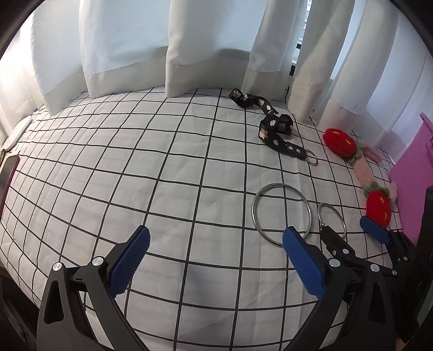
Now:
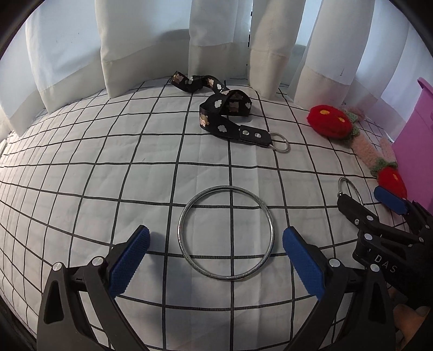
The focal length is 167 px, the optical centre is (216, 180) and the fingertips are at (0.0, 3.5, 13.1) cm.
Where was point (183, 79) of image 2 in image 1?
[240, 96]
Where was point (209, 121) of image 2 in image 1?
[268, 135]
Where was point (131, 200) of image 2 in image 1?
[211, 187]
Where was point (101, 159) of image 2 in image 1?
[173, 150]
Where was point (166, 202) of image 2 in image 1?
[241, 190]
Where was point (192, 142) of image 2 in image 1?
[253, 149]
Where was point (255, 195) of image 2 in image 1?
[299, 192]
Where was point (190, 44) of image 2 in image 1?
[249, 67]
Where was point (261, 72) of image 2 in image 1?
[300, 101]
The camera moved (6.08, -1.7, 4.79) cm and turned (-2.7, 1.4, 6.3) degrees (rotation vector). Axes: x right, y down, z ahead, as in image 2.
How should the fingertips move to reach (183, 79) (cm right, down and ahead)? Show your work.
Same point in image 1: (240, 96)
Lens distortion: too large to triangulate
Depth ≈ 18.7 cm
Right of the camera ≈ -4.3 cm
Down from the camera ≈ -13.3 cm
Offset = (right, down, depth) - fingertips = (-4.3, -13.3, 18.7) - (0.0, 3.5, 13.1) = (-4.3, -16.8, 5.6) cm
If I closed now, would that point be between the fingertips? no
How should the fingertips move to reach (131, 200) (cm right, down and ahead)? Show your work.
Same point in image 1: (211, 187)
Lens distortion: too large to triangulate
Depth ≈ 12.3 cm
Right of the camera ≈ -7.0 cm
Down from the camera ≈ 1.7 cm
Offset = (right, down, depth) - fingertips = (-7.0, 1.7, 12.3) - (0.0, 3.5, 13.1) = (-7.0, -1.8, -0.8) cm
If I closed now, would that point be between the fingertips? no
